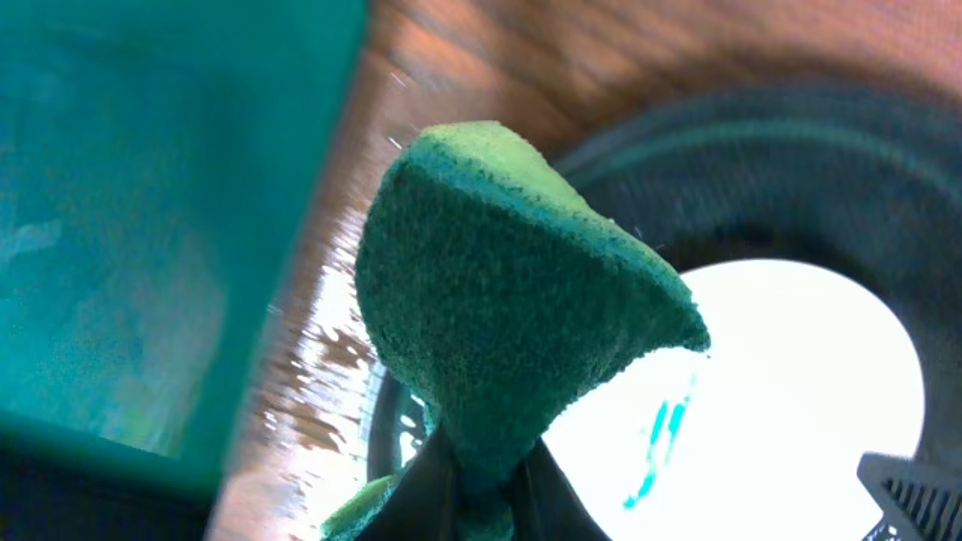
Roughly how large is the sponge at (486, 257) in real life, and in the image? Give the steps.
Actual size ≈ 5.0 cm
Opposite edges: (412, 146), (579, 396)
Size in pixels = √((579 − 412)² + (396 − 146)²) = 301 px
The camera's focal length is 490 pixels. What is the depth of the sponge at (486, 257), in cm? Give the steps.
Depth = focal length × actual size / size in pixels = 490 × 5.0 / 301 = 8.1 cm
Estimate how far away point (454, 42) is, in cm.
19.5
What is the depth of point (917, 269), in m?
0.231
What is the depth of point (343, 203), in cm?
20.9
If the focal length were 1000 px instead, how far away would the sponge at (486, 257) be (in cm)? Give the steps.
Depth = focal length × actual size / size in pixels = 1000 × 5.0 / 301 = 16.6 cm
